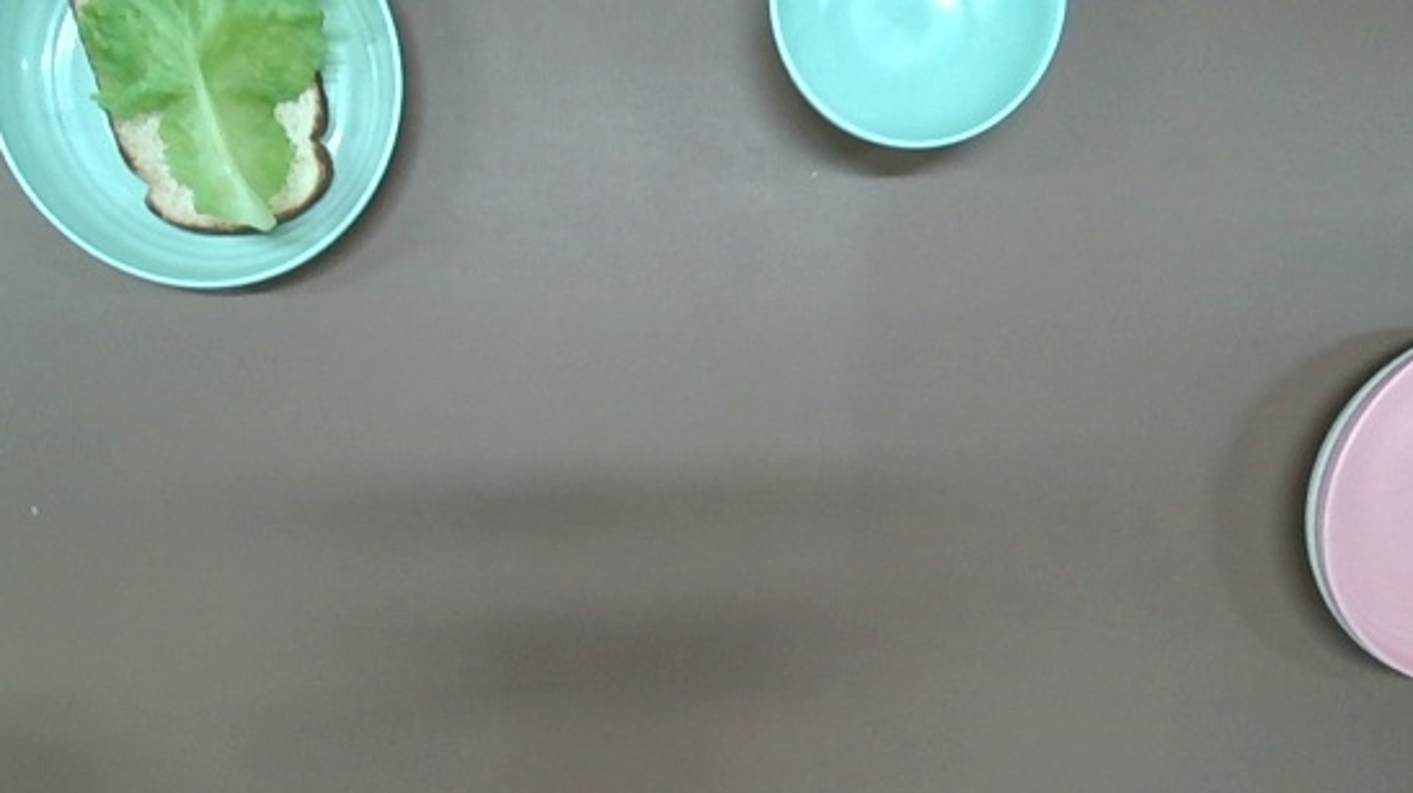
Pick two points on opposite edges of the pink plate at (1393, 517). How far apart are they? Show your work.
True span ~ 16.4 cm
Edge pixels: (1394, 360), (1394, 667)
Span in the image = 667 - 360 = 307 px
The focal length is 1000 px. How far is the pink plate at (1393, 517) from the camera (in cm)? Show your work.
Distance from the camera = focal length * true span / span in the image = 1000 * 16.4 / 307 = 53.4 cm
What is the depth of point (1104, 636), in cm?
54.8
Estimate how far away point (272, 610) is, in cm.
53.7
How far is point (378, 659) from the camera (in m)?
0.542
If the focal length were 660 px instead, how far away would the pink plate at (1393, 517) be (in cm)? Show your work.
Distance from the camera = focal length * true span / span in the image = 660 * 16.4 / 307 = 35.3 cm
